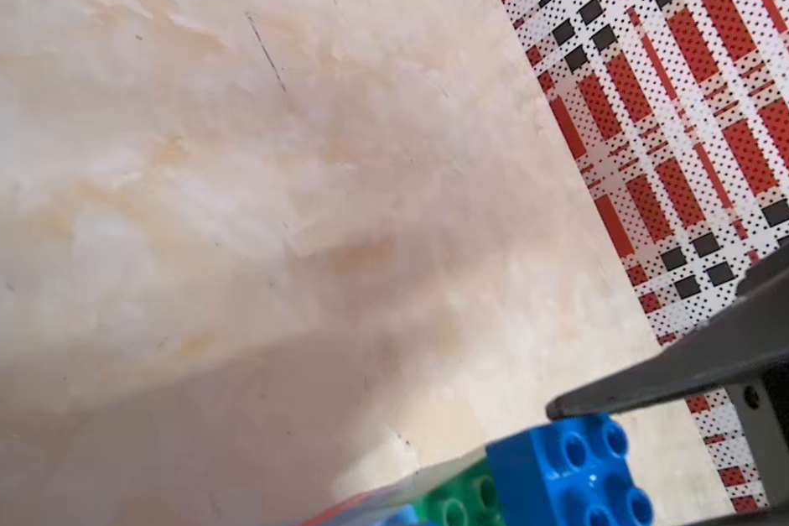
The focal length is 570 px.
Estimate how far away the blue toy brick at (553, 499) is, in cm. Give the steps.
Actual size ≈ 3.5 cm
Endpoints: (502, 514), (631, 477)
Size in the image = sqrt((631 - 502)^2 + (514 - 477)^2) = 134 px
Depth = focal length * actual size / size in the image = 570 * 3.5 / 134 = 14.9 cm
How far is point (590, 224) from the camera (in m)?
0.520
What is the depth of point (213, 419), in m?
0.194
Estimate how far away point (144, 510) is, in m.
0.169
